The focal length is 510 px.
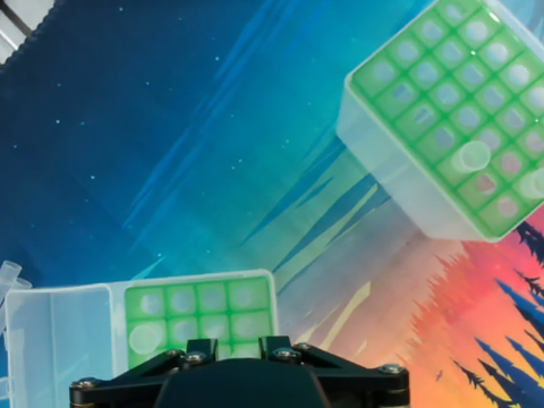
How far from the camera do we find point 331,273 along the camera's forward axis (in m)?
0.419

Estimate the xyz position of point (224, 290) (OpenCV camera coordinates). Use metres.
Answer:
(-0.027, 0.049, 0.287)

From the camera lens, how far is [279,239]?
1.388ft

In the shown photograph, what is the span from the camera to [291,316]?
0.417 m

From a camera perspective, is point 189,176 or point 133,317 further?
point 189,176

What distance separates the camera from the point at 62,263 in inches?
16.82

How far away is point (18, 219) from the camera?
1.419ft

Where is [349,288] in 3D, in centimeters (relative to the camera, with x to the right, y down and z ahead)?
(6.3, 6.8, 41.7)

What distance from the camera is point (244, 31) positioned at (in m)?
0.439

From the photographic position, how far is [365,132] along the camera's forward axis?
1.135 feet

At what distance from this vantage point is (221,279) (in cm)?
28.9

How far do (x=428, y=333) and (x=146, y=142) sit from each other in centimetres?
27.9

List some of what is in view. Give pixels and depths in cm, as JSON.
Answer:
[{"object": "open lid", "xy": [59, 331], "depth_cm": 41.8}]

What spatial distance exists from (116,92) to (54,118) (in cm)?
5.8

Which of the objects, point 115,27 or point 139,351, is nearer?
point 139,351

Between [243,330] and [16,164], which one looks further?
[16,164]

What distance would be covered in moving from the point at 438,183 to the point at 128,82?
0.909 ft

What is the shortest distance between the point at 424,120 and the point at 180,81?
225mm
